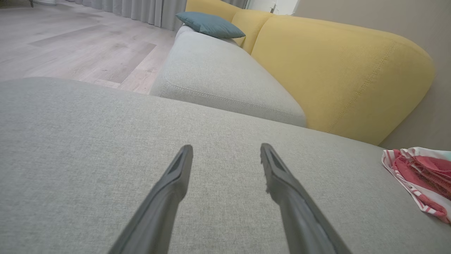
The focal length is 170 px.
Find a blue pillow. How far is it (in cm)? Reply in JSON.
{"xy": [207, 24], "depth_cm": 139.9}
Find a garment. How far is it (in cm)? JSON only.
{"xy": [407, 167], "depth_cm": 33.3}
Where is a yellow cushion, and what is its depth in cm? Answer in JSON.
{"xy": [353, 71], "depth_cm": 55.1}
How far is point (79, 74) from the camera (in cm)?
98.5
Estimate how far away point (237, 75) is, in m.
0.644
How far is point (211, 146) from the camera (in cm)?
24.9
